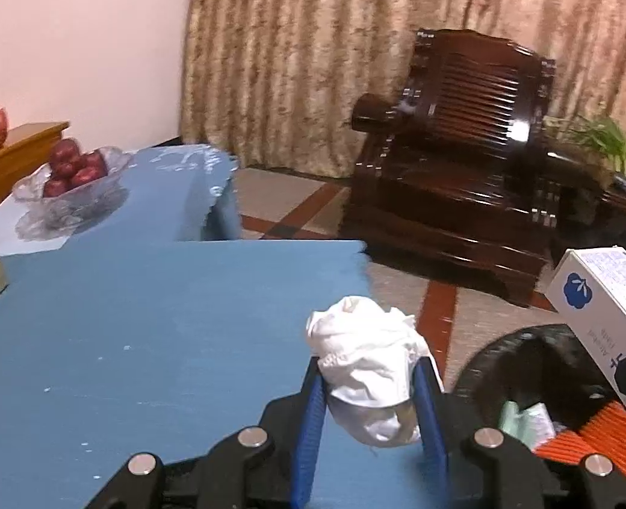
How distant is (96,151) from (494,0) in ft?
6.088

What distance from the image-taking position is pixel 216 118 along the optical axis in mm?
2342

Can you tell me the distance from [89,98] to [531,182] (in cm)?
220.1

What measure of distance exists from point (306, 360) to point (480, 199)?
106.2cm

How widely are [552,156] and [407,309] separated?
0.720m

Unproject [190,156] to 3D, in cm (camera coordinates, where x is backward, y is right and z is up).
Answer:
(-93.7, -33.4, 26.3)

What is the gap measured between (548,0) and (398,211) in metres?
1.463

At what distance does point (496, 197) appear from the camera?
1231 mm

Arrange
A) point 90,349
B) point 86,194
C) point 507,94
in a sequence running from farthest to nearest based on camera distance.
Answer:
point 507,94 > point 86,194 > point 90,349

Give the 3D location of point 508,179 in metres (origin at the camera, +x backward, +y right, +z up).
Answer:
(-1.469, 0.862, 0.350)

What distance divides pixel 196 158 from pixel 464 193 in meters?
0.892

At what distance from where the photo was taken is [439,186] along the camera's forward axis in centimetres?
126.6

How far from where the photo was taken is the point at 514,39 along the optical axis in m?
1.455

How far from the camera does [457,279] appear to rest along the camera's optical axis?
1.385 meters

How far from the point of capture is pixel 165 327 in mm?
395

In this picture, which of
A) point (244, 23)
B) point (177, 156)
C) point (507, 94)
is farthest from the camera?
point (244, 23)

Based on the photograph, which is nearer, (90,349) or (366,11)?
(90,349)

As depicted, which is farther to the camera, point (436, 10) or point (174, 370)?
point (436, 10)

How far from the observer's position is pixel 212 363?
357 millimetres

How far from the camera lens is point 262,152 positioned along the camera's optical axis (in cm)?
235.1

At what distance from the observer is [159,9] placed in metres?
1.832

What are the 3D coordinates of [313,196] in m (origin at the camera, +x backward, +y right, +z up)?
(-2.016, 0.001, 0.319)

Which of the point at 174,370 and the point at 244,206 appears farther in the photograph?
the point at 244,206
